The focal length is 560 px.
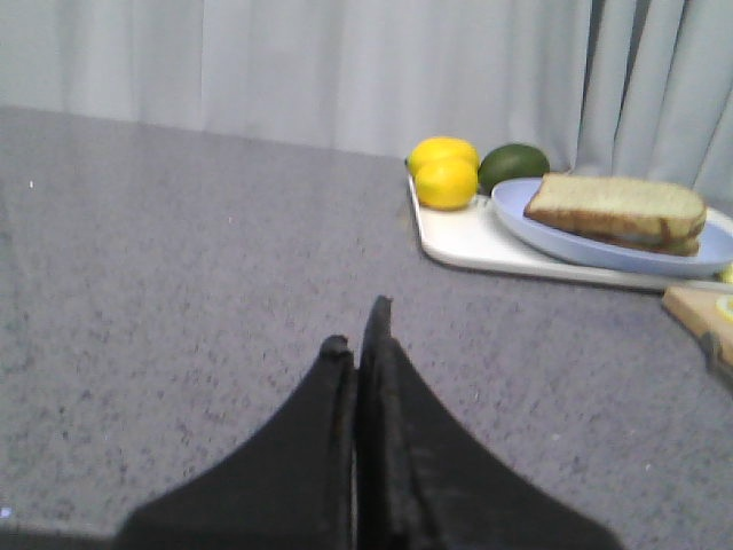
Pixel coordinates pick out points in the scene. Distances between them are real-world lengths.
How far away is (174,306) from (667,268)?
1.218 feet

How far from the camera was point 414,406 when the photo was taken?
9.0 centimetres

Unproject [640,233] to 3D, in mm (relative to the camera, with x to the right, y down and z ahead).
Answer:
(225, -13, 466)

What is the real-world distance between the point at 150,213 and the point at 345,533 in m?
0.463

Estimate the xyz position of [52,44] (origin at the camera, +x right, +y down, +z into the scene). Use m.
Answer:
(-0.410, -0.267, 0.735)

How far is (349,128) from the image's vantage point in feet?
2.578

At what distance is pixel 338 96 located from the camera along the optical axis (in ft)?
2.515

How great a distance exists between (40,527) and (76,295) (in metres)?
0.176

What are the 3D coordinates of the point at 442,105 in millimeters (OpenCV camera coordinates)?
(103, -197, 773)

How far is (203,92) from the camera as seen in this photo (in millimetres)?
761

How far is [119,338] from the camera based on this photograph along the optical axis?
0.318 meters

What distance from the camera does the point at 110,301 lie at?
1.152ft

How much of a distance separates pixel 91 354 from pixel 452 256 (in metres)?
0.273

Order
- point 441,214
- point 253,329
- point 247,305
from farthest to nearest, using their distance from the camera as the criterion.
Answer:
point 441,214 → point 247,305 → point 253,329

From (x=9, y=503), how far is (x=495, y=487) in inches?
8.73

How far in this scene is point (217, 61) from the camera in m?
0.743

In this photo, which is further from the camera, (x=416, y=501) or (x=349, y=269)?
(x=349, y=269)

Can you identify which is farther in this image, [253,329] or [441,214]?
[441,214]

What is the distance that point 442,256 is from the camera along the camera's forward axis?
46.4 centimetres

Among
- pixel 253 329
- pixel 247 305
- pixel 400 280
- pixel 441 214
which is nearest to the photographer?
pixel 253 329

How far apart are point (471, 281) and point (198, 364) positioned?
22.6cm

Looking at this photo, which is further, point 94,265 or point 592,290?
point 592,290

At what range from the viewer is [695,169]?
79.8cm
